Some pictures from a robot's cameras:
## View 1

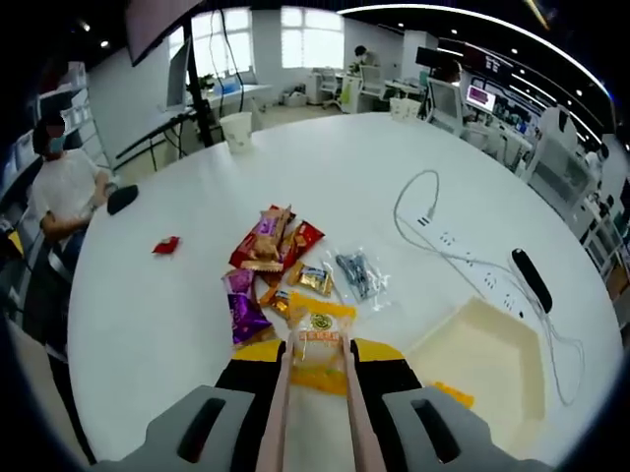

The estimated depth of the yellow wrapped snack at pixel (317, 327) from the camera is 134mm.
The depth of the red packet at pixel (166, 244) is 221mm.
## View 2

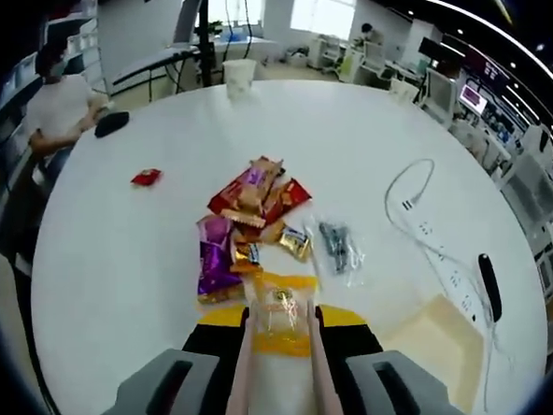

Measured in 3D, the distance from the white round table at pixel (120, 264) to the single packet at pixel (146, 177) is 113mm.
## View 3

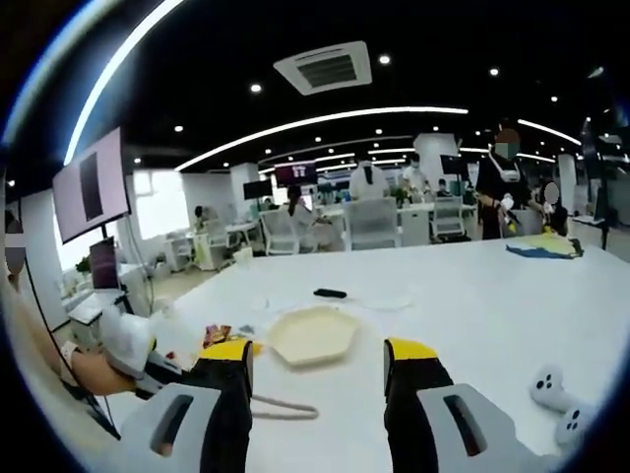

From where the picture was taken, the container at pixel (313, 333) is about 479mm away.
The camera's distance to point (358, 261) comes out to 962mm.
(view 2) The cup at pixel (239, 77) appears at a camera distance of 346mm.
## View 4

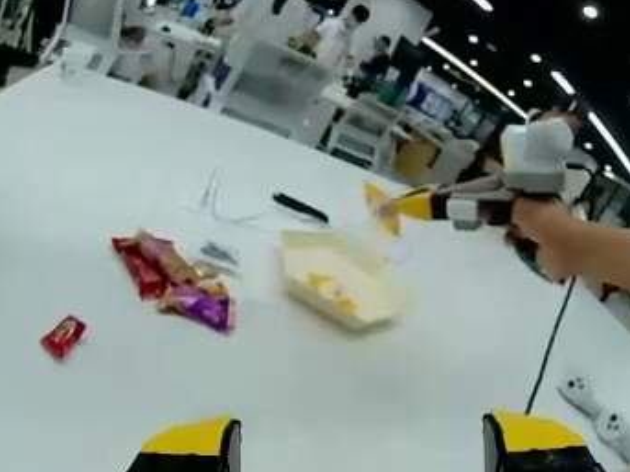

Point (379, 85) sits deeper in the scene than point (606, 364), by 3103mm.
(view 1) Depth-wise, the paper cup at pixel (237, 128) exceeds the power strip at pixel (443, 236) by 120mm.
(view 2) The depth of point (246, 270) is 154mm.
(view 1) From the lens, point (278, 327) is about 174mm away.
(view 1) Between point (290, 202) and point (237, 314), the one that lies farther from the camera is point (290, 202).
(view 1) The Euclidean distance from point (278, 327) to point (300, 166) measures 281mm.
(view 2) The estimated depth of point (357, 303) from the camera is 153mm.
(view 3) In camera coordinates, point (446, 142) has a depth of 4200mm.
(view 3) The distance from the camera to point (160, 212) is 4054mm.
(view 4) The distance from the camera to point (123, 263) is 408mm.
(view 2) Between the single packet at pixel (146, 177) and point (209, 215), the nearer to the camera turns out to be point (209, 215).
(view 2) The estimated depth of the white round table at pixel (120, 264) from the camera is 153mm.
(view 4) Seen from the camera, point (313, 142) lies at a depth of 3045mm.
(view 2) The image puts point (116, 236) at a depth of 171mm.
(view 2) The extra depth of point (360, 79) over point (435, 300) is 2635mm.
